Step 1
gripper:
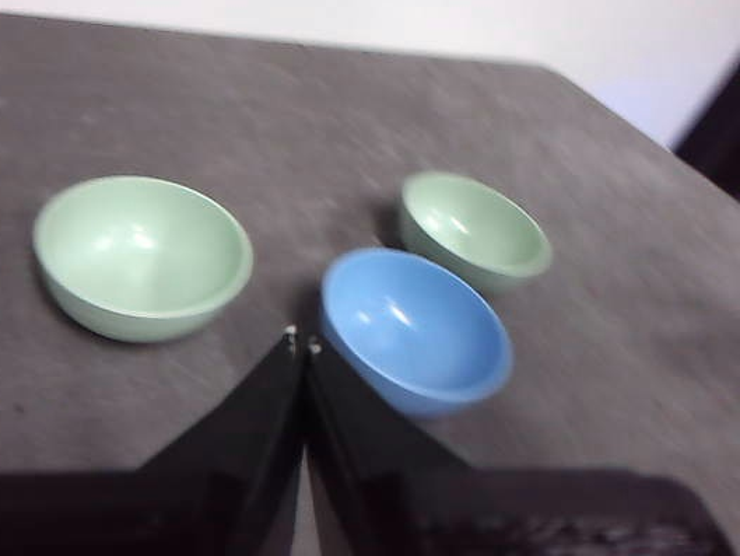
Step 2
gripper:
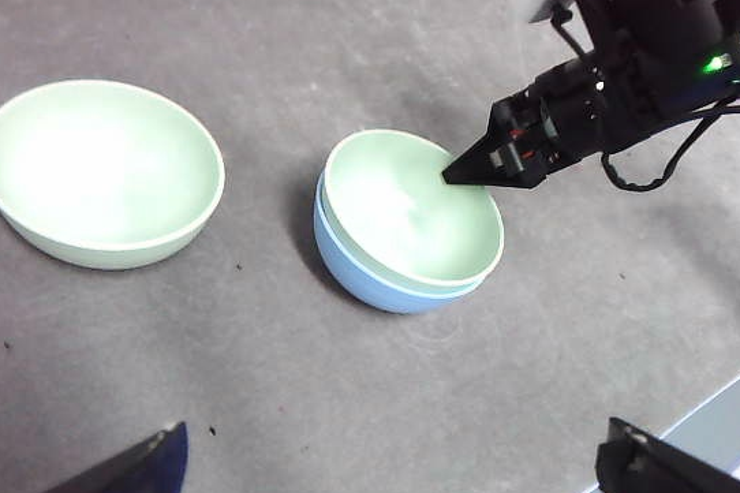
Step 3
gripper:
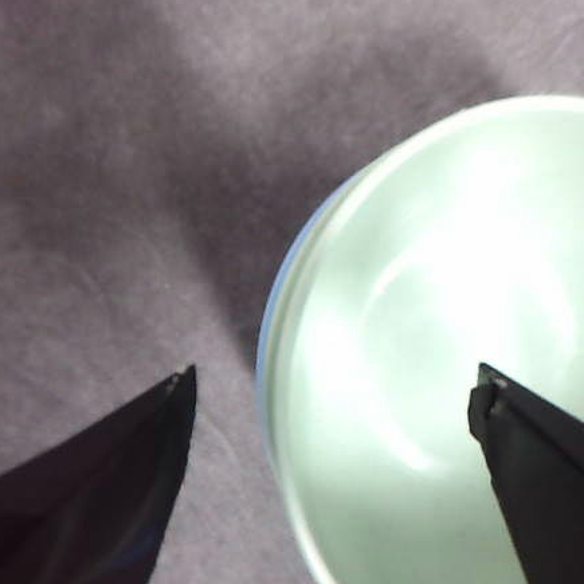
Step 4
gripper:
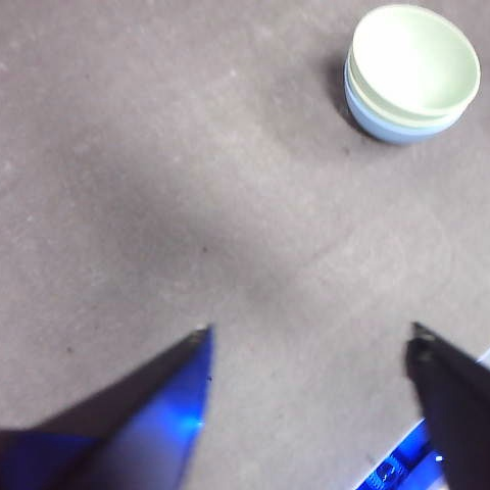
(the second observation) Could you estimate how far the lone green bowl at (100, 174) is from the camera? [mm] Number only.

424

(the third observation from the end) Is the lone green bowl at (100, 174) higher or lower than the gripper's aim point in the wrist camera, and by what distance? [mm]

up 14

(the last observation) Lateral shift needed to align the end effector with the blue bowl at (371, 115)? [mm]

right 63

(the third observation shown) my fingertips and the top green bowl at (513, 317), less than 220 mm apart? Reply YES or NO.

YES

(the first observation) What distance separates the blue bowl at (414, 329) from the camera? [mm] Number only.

495

